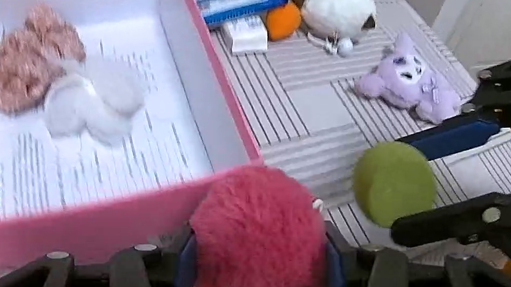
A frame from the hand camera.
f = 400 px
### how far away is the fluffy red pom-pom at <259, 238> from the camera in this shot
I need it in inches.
Around 5.2 inches.

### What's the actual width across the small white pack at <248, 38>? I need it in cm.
Around 4.6 centimeters.

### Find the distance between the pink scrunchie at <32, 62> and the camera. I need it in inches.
Around 12.2 inches.

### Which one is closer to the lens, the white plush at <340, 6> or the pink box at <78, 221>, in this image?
The pink box.

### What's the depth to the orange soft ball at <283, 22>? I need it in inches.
Around 16.7 inches.

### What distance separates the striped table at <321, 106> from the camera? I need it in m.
Around 0.390 meters.

